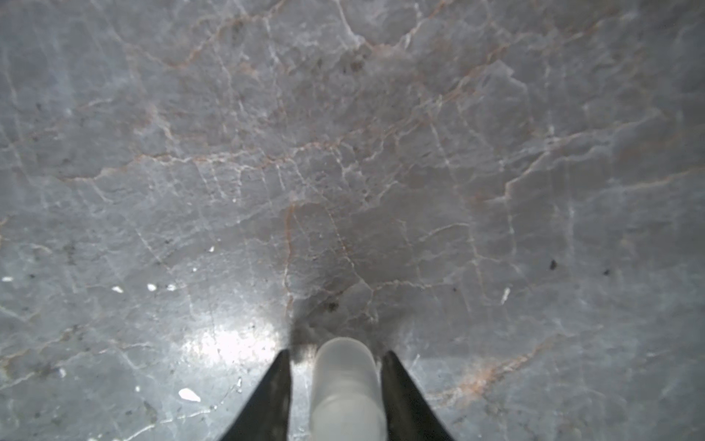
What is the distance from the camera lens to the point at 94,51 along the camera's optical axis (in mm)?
80

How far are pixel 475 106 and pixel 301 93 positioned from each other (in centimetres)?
5.9

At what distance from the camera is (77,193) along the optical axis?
0.09 meters

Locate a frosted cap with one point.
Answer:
(345,381)

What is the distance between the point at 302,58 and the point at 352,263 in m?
0.07

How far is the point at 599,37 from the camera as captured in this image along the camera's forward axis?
0.08 m

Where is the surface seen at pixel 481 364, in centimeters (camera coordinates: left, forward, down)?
(-6.0, 10.2, 5.5)

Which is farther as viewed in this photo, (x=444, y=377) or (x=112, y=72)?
(x=444, y=377)

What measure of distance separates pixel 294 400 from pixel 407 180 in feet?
0.32

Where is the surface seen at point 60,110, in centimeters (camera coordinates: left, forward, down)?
(9.3, 8.3, -3.5)

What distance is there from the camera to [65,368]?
10.2 cm

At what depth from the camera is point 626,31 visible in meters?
0.08

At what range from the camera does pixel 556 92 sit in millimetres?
82

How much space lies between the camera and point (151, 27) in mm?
78

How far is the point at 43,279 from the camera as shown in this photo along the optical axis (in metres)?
0.10

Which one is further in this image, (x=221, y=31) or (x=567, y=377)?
(x=567, y=377)

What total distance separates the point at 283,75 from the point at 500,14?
0.07 meters
